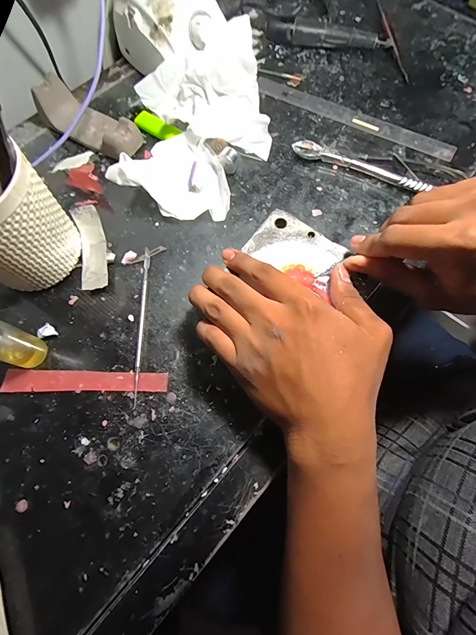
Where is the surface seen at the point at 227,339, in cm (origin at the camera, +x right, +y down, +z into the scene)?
(-0.8, 1.6, 23.3)

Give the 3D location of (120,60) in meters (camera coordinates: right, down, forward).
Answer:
(-0.162, -0.353, 0.427)

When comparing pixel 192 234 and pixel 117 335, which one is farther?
pixel 192 234

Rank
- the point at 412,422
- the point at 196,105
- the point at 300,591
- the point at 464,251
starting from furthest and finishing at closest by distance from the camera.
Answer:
the point at 196,105 > the point at 412,422 > the point at 300,591 > the point at 464,251

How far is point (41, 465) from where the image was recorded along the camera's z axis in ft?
0.848

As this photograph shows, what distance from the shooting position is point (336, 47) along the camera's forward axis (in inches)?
16.64

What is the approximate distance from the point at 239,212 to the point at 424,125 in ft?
0.852

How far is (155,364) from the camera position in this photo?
0.940 ft

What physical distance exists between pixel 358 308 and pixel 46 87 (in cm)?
41.8

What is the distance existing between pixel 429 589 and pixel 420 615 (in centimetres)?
1.9

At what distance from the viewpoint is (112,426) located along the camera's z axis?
0.880ft

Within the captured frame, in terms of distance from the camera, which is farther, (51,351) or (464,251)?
(51,351)

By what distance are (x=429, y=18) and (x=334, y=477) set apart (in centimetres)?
63.3

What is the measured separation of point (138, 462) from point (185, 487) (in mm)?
45

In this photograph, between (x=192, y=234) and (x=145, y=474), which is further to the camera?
(x=192, y=234)

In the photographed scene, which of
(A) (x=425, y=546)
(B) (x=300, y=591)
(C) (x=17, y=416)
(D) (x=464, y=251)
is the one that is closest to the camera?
(D) (x=464, y=251)

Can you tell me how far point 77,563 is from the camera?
23.8 centimetres

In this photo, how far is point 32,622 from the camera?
229mm

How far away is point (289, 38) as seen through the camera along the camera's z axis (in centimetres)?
41.9

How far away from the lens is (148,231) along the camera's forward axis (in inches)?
13.15

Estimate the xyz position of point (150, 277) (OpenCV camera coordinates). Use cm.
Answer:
(-9.0, -4.1, 31.7)

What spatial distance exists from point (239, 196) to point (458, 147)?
0.892 feet

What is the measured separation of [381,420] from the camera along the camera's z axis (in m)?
0.344
